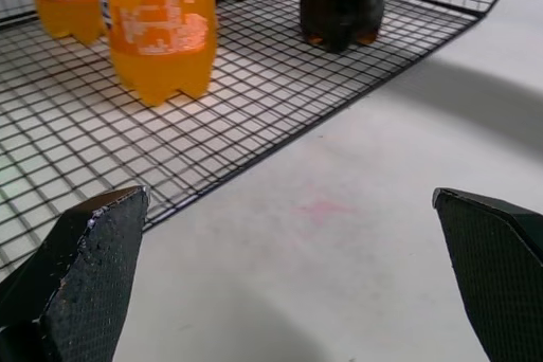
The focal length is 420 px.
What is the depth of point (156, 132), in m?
0.223
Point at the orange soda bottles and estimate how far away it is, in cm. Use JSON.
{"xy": [150, 3], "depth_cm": 20.2}
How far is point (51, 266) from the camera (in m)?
0.063
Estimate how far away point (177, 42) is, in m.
0.216
